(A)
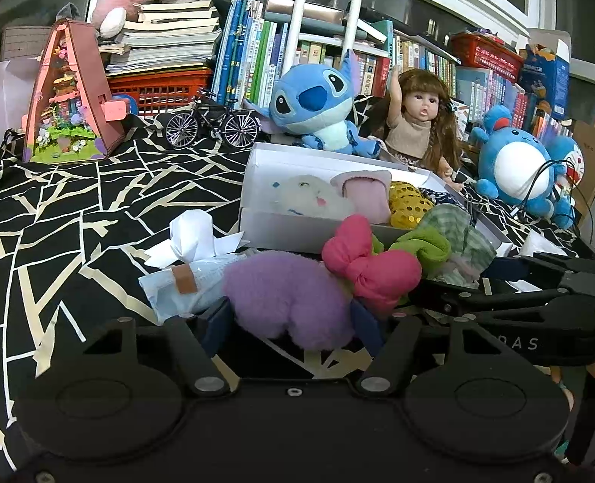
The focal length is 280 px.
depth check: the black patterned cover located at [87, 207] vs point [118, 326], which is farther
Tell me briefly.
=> The black patterned cover located at [87, 207] is the more distant one.
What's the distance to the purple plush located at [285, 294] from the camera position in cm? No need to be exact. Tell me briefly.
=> That's 14 cm.
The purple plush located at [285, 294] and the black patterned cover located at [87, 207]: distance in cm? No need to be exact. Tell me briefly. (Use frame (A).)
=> Close to 25 cm.
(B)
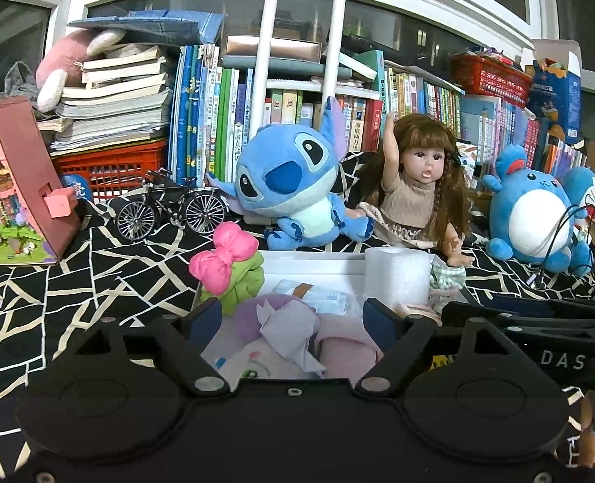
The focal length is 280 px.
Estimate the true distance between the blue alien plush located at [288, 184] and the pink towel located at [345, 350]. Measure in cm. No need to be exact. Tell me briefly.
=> My estimate is 22 cm.
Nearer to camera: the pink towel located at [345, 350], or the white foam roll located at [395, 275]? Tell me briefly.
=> The pink towel is in front.
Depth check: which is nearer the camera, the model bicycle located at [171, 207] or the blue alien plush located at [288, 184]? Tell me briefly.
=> The blue alien plush is nearer.
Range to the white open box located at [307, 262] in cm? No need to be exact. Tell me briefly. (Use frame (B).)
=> Close to 35 cm.
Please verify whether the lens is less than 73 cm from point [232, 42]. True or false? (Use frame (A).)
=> True
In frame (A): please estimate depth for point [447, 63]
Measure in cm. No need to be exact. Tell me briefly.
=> Depth: 56 cm.
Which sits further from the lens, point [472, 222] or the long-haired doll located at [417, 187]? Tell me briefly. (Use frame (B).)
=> Farther: point [472, 222]
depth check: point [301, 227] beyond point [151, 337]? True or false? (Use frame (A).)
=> True
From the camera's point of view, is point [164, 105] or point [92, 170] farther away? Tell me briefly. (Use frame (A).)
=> Point [164, 105] is the farther one.
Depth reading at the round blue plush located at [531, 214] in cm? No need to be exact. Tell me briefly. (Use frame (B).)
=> Roughly 39 cm from the viewpoint.
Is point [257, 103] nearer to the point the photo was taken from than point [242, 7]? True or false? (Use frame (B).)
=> True
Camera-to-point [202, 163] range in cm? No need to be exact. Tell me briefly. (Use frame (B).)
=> Roughly 43 cm.
